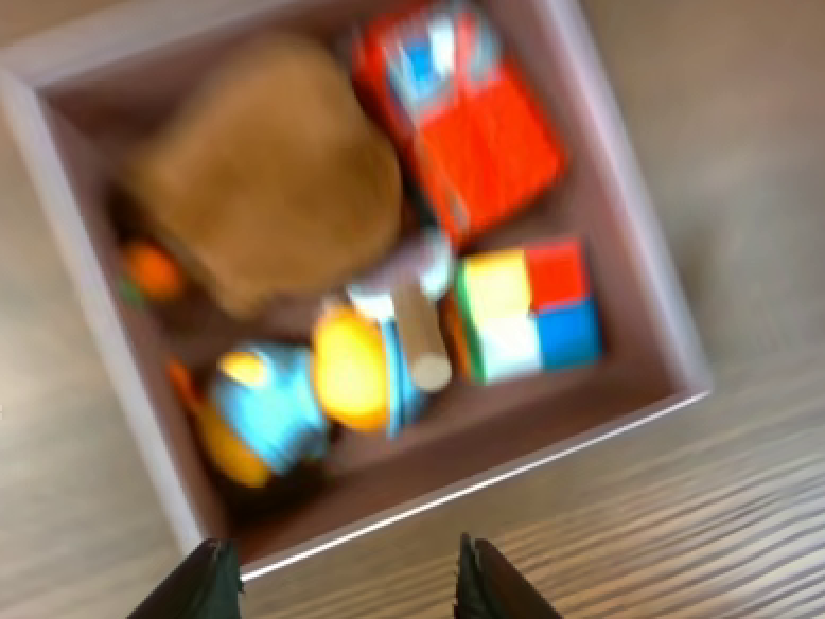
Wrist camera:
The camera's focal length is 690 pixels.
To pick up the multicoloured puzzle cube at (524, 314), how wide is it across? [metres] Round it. 0.05
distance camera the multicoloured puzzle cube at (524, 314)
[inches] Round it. 10
